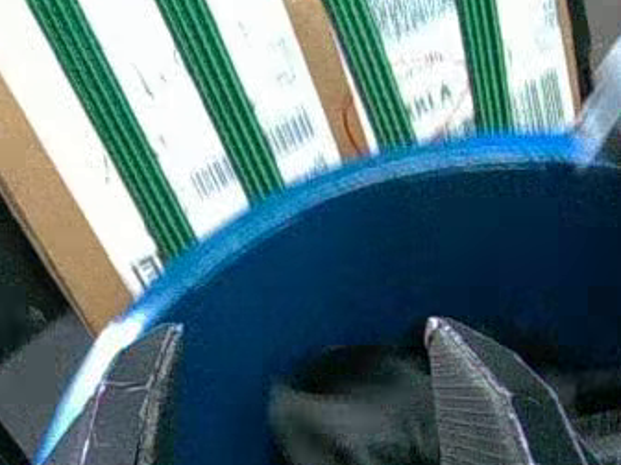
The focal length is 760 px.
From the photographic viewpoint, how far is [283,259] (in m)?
0.278

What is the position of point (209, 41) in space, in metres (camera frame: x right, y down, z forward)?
(-0.034, -0.064, 0.251)

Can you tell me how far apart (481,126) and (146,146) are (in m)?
0.142

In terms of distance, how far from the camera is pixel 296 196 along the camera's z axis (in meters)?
0.275

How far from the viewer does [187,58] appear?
0.818ft

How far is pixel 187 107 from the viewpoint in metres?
0.256

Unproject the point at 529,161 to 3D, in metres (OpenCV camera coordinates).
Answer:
(0.075, -0.025, 0.274)

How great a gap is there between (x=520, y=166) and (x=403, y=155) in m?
0.040

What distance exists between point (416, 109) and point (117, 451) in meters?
0.246

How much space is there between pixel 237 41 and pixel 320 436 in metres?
0.156

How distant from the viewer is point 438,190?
0.284m

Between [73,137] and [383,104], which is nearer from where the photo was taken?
[73,137]

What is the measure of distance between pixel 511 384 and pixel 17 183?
0.195 m

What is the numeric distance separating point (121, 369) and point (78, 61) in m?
0.171

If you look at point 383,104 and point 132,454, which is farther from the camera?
point 383,104

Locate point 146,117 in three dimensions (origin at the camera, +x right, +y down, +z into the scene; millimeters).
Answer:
(-56, -39, 251)

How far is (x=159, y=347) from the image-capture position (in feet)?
0.304

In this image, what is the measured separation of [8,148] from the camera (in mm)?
233

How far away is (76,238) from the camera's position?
0.254 m

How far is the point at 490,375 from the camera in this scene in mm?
90

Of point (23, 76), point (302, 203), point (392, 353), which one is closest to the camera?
point (23, 76)

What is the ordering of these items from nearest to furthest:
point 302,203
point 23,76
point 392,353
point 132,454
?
1. point 132,454
2. point 23,76
3. point 302,203
4. point 392,353
